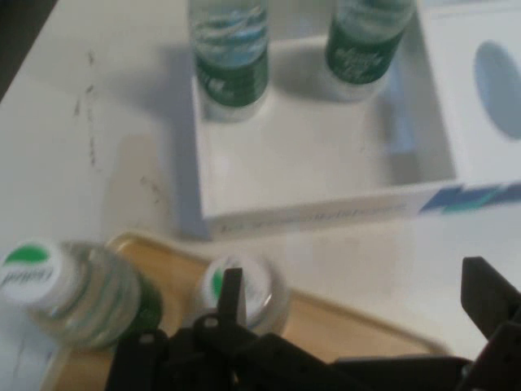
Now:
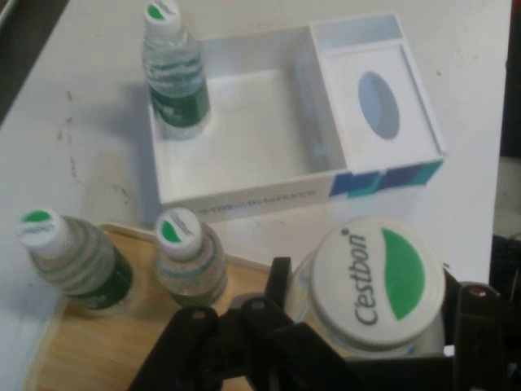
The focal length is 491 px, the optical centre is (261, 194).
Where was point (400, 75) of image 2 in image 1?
out of view
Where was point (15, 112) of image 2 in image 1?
[23, 77]
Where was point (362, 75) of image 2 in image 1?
[481, 45]
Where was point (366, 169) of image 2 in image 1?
[484, 182]
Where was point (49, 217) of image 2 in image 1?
[45, 257]
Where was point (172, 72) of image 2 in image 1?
[228, 32]
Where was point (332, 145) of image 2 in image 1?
[431, 142]
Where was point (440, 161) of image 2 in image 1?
out of view
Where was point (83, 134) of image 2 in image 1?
[106, 110]
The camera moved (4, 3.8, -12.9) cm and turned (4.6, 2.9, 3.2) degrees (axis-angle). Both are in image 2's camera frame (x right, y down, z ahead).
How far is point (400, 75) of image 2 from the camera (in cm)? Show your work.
Same point in image 1: out of view, so can't triangulate
Estimated depth ≈ 55.9 cm
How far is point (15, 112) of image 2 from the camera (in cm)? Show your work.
Same point in image 1: (23, 77)
Lens distortion: small
With the camera's turn undone = (23, 77) rotated by (-4.6, -2.9, -3.2) degrees = (-10, 130)
Parallax in x = -10 - 15 = -25 px
Pixels from centre = -10 - 261 = -271 px
Depth = (focal length × move right - pixels from centre × move ahead) / parallax = (491 × 4 - (-271) × (-12.9)) / (-25) = (1964 - 3495.9) / (-25) = -1531.9 / (-25) = 61.3 cm
